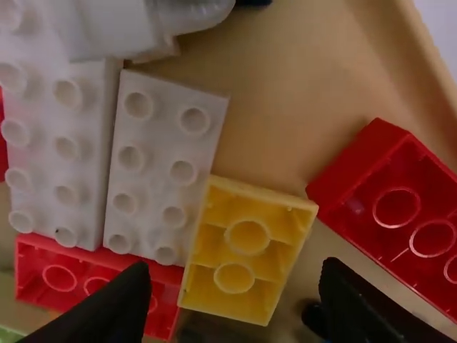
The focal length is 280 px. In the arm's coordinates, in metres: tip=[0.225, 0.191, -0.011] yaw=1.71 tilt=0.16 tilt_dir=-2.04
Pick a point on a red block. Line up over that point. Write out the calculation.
Red block: at (56, 275)
Spot straight below the gripper: (236, 275)
Gap right in the picture ≈ -0.070 m
Gap up in the picture ≈ -0.007 m
Picture right, in the arm's axes = (cos(yaw), sin(yaw)) = (cos(1.71), sin(1.71)) = (-0.139, 0.990)
Picture up, in the arm's axes = (-sin(yaw), cos(yaw)) = (-0.990, -0.139)
Move = gap right * picture right + gap up * picture up = -0.070 * (-0.139, 0.990) + (-0.007) * (-0.990, -0.139) = (0.017, -0.068) m
Goal = tip + move = (0.225, 0.191) + (0.017, -0.068) = (0.242, 0.123) m
Distance to move = sqrt(0.017^2 + (-0.068)^2) = 0.070 m
Already lined up (within 0.02 m)? 0.070 >= 0.02, so no
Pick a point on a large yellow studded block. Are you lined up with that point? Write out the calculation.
Large yellow studded block: at (253, 230)
Spot straight below the gripper: (236, 275)
Gap right in the picture ≈ 0.005 m
Gap up in the picture ≈ 0.017 m
Picture right, in the arm's axes = (cos(yaw), sin(yaw)) = (cos(1.71), sin(1.71)) = (-0.139, 0.990)
Picture up, in the arm's axes = (-sin(yaw), cos(yaw)) = (-0.990, -0.139)
Move = gap right * picture right + gap up * picture up = 0.005 * (-0.139, 0.990) + 0.017 * (-0.990, -0.139) = (-0.018, 0.003) m
Goal = tip + move = (0.225, 0.191) + (-0.018, 0.003) = (0.207, 0.194) m
Distance to move = sqrt((-0.018)^2 + 0.003^2) = 0.018 m
Lined up (within 0.02 m)? 0.018 < 0.02, so yes
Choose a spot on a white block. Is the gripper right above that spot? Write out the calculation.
White block: at (168, 123)
Spot straight below the gripper: (236, 275)
Gap right in the picture ≈ -0.020 m
Gap up in the picture ≈ 0.050 m
Picture right, in the arm's axes = (cos(yaw), sin(yaw)) = (cos(1.71), sin(1.71)) = (-0.139, 0.990)
Picture up, in the arm's axes = (-sin(yaw), cos(yaw)) = (-0.990, -0.139)
Move = gap right * picture right + gap up * picture up = -0.020 * (-0.139, 0.990) + 0.050 * (-0.990, -0.139) = (-0.047, -0.027) m
Goal = tip + move = (0.225, 0.191) + (-0.047, -0.027) = (0.178, 0.164) m
Distance to move = sqrt((-0.047)^2 + (-0.027)^2) = 0.054 m
Lined up (within 0.02 m)? 0.054 >= 0.02, so no
